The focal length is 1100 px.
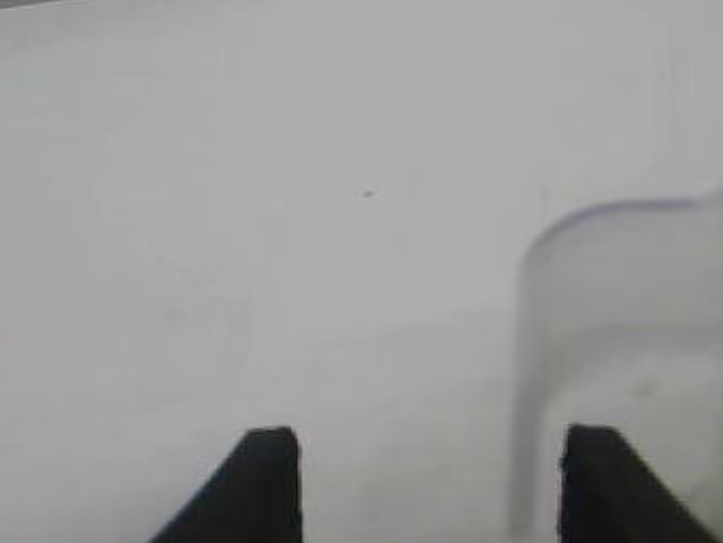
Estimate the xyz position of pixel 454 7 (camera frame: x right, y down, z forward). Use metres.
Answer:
(0.023, -0.066, 0.275)

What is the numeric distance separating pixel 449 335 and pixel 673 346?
0.122ft

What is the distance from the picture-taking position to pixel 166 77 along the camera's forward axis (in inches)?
10.30

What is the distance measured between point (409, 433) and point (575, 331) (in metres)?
0.035

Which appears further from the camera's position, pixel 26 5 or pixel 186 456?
pixel 26 5

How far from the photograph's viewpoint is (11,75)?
26.8 centimetres

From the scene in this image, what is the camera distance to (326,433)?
173 millimetres

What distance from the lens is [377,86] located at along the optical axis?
0.250 metres

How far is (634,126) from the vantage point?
22.8cm

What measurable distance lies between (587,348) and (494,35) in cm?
10.8

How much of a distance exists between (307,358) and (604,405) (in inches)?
1.97

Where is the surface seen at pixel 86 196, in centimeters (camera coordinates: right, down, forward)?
(-5.6, -1.5, 22.7)

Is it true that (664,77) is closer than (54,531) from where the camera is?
No

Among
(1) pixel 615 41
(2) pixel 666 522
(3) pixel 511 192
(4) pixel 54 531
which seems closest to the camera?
(2) pixel 666 522

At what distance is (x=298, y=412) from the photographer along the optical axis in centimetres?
17.7

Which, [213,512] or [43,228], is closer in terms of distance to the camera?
[213,512]

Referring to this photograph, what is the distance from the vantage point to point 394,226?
0.210 m

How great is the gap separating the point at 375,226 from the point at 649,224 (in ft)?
0.170

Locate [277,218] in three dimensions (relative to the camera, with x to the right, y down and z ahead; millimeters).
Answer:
(-16, -10, 216)

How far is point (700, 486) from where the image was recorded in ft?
0.517

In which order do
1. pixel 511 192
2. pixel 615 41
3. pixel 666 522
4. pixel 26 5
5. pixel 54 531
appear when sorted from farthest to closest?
pixel 26 5
pixel 615 41
pixel 511 192
pixel 54 531
pixel 666 522

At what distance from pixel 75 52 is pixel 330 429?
5.65 inches

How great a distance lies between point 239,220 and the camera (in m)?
0.217
